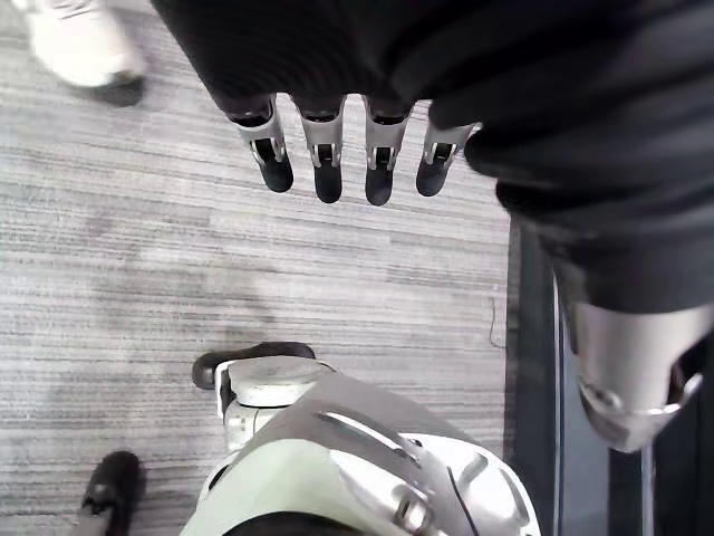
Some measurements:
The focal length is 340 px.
Measured from the camera, point (x=520, y=386) is 630 millimeters away.
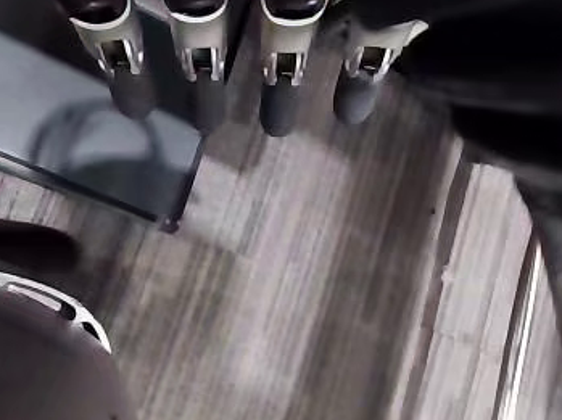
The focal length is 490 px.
Measured from the camera, point (x=448, y=174) is 818 millimeters away.
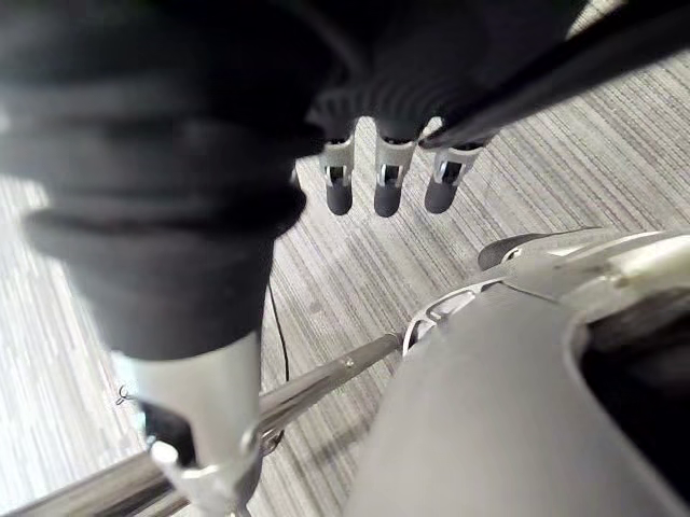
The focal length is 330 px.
Measured from the camera, point (x=671, y=71) is 442 millimeters away.
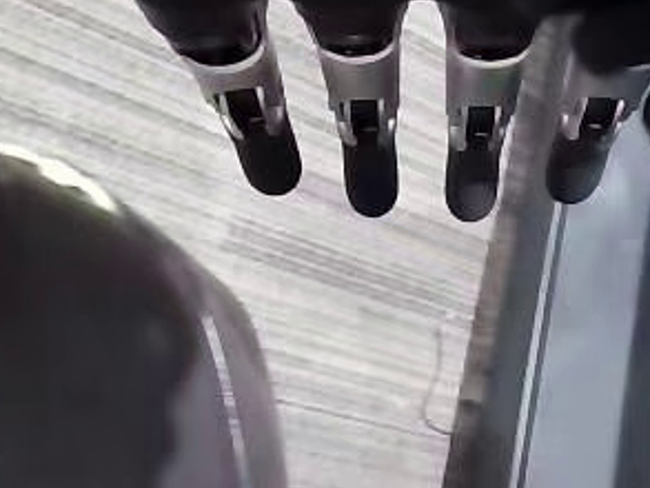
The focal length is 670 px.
Measured from the camera, point (x=466, y=247) is 667 millimeters away.
